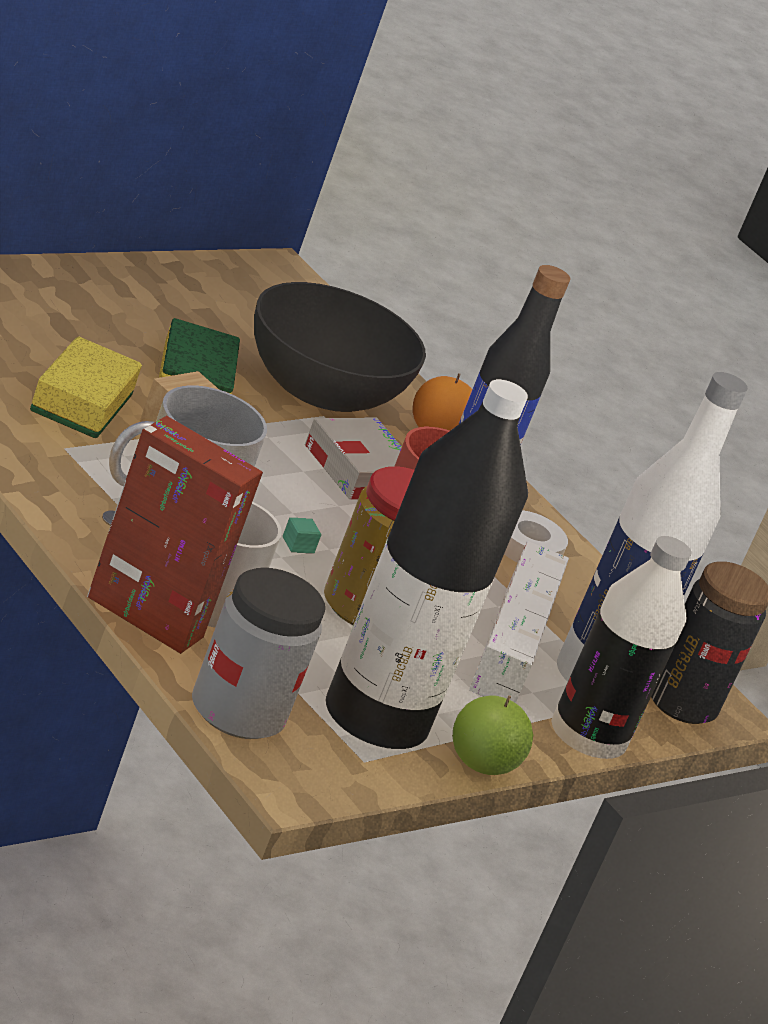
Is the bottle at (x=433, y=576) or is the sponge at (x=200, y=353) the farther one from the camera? The sponge lies farther out.
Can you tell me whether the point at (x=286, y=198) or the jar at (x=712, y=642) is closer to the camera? The jar at (x=712, y=642) is the nearer one.
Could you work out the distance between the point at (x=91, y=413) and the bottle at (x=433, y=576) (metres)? That's roughly 0.46 m.
